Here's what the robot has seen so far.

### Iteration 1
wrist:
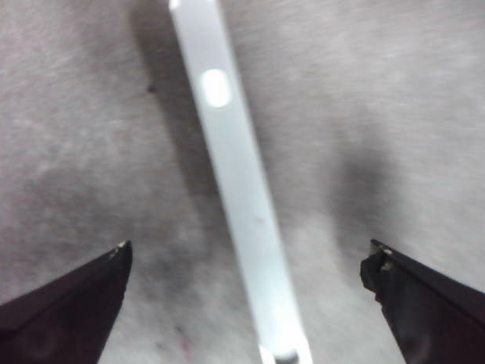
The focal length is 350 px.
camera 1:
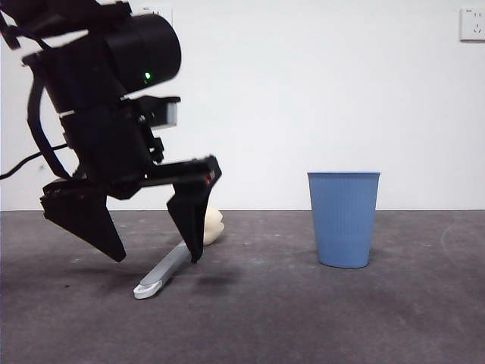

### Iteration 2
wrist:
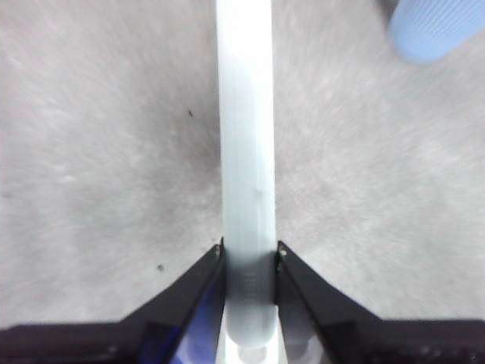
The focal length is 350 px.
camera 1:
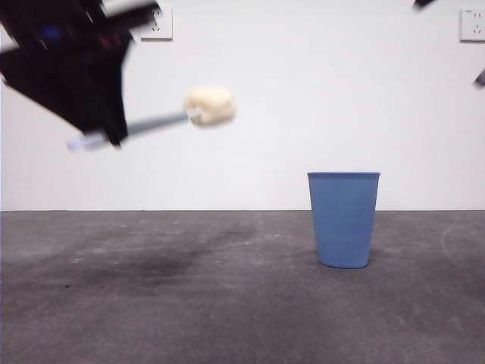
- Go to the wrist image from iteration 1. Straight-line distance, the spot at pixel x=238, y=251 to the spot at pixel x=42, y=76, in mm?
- It comes to 112 millimetres.
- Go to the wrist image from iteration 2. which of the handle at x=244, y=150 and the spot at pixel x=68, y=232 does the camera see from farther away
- The spot at pixel x=68, y=232, it's more distant.
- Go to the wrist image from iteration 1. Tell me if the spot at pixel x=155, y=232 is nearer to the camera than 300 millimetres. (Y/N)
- Y.
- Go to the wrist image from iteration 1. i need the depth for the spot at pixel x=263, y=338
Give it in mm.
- Close to 150 millimetres.
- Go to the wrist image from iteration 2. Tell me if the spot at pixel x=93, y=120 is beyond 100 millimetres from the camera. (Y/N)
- Y.
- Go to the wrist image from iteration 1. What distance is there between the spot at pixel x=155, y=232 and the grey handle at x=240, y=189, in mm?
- Roughly 41 millimetres.
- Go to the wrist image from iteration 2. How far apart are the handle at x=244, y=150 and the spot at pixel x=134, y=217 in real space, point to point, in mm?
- The distance is about 176 millimetres.
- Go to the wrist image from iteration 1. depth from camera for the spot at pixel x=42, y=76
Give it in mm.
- Looks like 154 millimetres.
